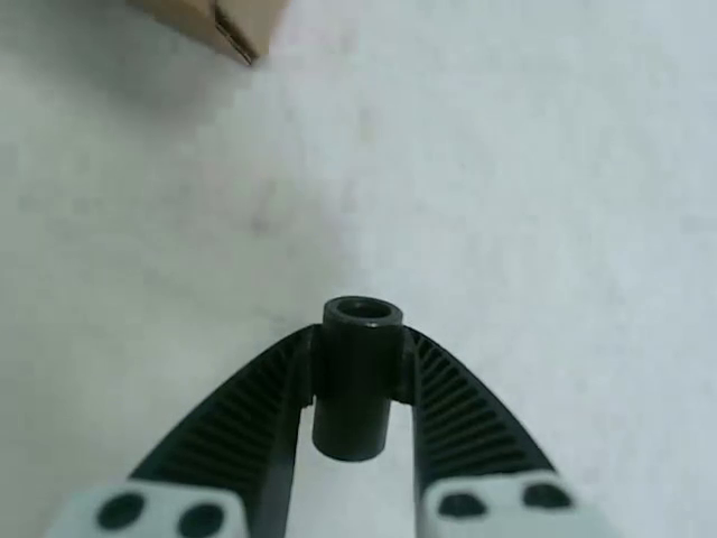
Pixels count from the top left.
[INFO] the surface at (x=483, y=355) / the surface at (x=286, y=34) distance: 0.108 m
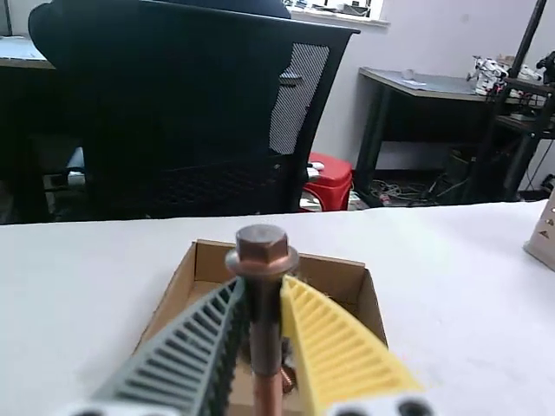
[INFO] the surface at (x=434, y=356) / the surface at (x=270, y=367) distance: 0.266 m
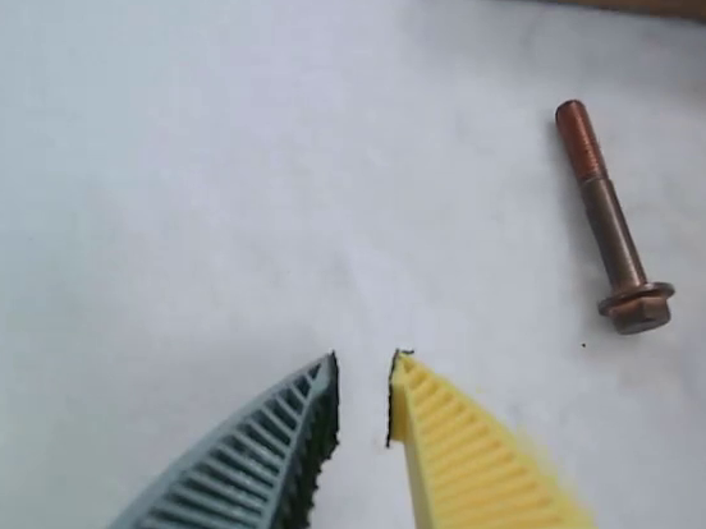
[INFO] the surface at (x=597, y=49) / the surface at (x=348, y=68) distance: 0.093 m
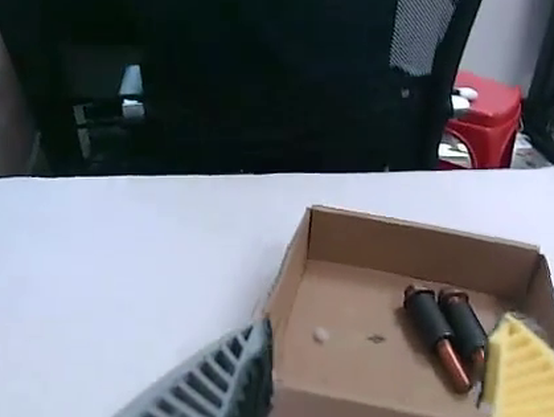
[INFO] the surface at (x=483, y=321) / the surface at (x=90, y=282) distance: 0.256 m
